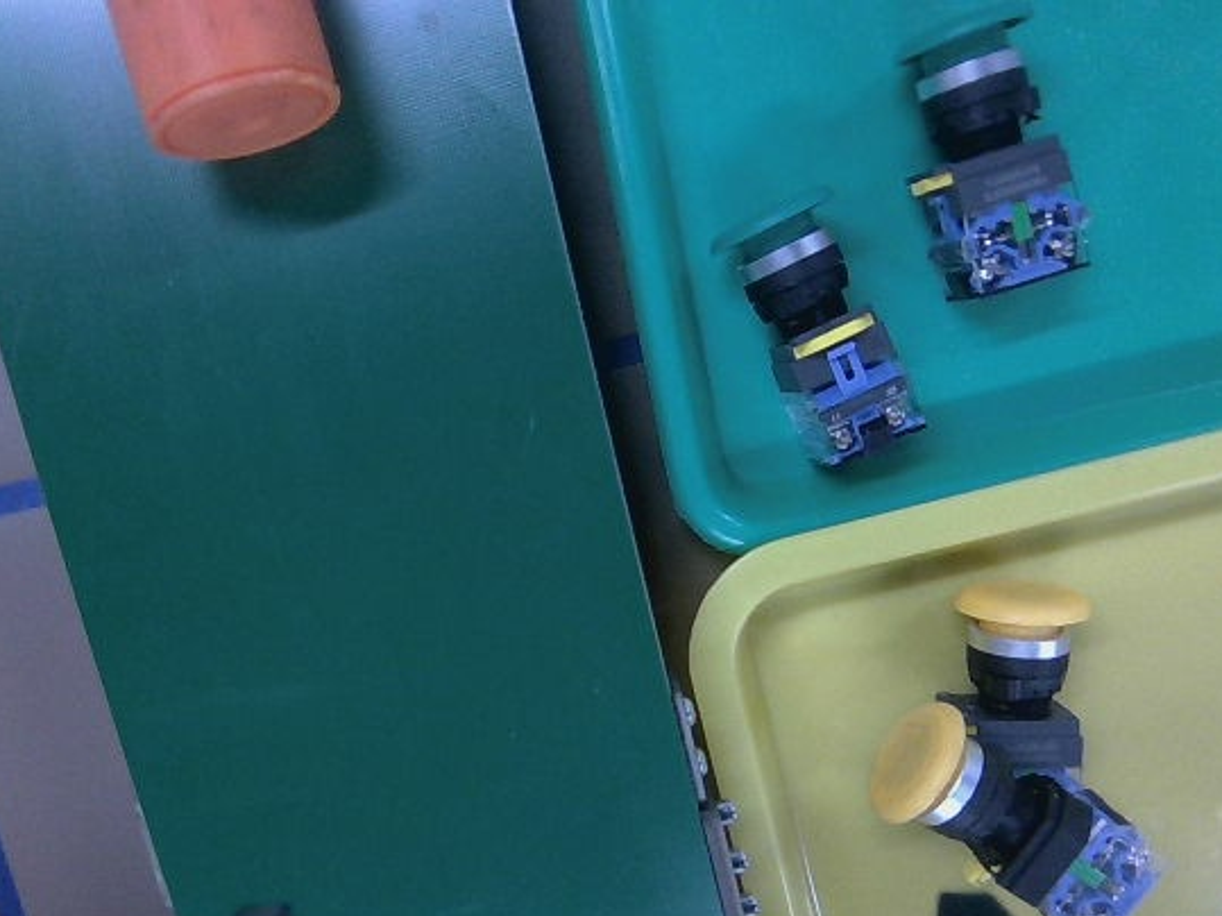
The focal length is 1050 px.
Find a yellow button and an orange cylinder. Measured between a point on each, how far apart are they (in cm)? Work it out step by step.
Yellow button: pixel (921, 758), depth ≈ 29.9 cm
Orange cylinder: pixel (232, 78), depth ≈ 23.2 cm
Difference in the image plane ≈ 24.0 cm
Depth difference = 29.9 − 23.2 = 6.7 cm
Straight-line distance = √(difference in the image plane² + depth difference²) = √(24.0² + 6.7²) = 24.9 cm
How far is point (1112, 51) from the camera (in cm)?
32.1
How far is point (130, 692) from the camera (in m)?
0.287
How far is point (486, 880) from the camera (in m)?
0.293
